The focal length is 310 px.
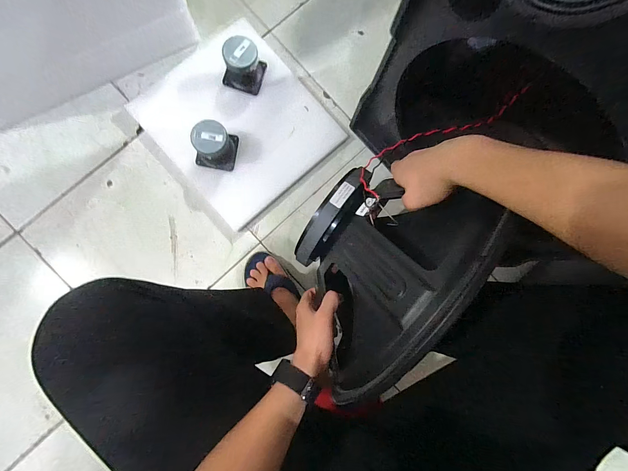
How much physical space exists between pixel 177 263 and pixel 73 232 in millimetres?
261

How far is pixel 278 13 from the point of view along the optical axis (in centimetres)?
87.9

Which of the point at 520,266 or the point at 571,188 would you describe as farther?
the point at 520,266

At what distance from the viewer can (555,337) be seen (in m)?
0.398

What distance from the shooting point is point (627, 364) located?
336mm

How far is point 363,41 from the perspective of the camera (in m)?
0.859

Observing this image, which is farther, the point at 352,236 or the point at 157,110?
the point at 157,110

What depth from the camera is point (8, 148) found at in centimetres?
78.0

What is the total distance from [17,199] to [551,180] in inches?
42.30

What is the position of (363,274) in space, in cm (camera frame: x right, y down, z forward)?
(6.0, 4.8, 36.9)

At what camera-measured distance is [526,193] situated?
25.8cm

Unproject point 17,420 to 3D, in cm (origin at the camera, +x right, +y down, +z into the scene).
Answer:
(-68.6, 43.0, 71.3)

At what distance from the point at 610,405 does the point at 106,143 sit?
1.071 m

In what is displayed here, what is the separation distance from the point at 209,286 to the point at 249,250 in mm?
135

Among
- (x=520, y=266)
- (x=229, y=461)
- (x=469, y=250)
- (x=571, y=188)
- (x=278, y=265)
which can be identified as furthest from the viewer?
(x=278, y=265)

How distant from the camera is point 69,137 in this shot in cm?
79.6

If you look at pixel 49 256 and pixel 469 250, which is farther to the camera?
pixel 49 256

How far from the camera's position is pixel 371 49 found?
2.802 ft

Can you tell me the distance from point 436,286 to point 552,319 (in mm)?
235

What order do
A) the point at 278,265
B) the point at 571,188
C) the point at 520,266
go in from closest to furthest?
the point at 571,188 < the point at 520,266 < the point at 278,265

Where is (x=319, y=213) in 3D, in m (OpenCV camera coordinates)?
(0.008, -0.030, 0.430)

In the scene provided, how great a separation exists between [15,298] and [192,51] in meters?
0.756

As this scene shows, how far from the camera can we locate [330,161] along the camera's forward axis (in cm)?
84.0
